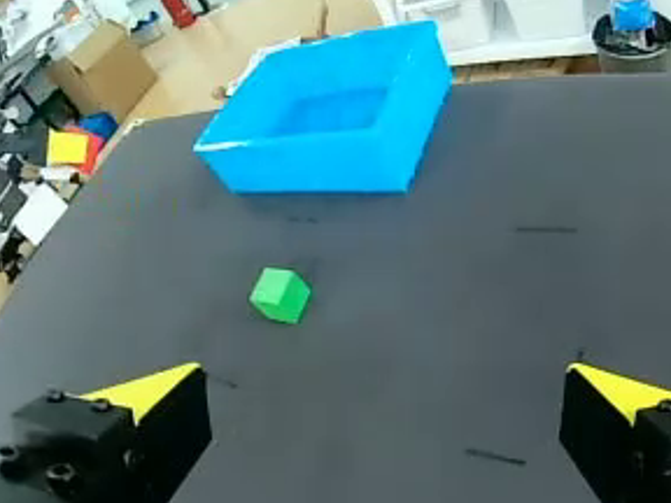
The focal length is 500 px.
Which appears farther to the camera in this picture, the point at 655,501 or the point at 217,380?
the point at 217,380

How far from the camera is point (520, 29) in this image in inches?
54.17

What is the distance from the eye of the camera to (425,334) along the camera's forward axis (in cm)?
32.1

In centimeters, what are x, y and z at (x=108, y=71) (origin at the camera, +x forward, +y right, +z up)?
(301.6, -162.4, 119.6)

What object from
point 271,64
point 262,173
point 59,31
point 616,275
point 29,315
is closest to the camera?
point 616,275

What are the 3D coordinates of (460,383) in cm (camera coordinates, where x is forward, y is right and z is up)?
(28.8, 7.4, -8.2)

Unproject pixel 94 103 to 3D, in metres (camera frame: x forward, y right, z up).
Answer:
(3.062, -1.726, 0.978)

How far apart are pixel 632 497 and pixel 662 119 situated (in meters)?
0.354

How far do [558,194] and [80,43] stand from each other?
140.40 inches

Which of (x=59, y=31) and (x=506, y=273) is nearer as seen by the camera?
(x=506, y=273)

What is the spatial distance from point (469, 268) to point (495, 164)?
0.102 meters

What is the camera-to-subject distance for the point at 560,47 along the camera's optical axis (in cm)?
133.4

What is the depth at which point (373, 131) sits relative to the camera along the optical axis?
364 millimetres

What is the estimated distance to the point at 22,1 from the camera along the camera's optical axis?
11.339 ft

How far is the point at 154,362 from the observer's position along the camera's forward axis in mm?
430

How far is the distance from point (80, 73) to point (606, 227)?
3476 mm

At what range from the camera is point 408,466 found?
0.271m

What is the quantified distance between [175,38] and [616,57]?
12.429 feet

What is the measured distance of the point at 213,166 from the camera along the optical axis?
0.498 meters

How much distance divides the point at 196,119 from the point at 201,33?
132.13 inches

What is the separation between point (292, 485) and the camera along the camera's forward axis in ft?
0.977

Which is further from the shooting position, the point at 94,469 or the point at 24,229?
the point at 24,229

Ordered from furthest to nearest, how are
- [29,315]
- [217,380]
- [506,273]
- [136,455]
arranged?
[29,315] > [217,380] > [506,273] > [136,455]
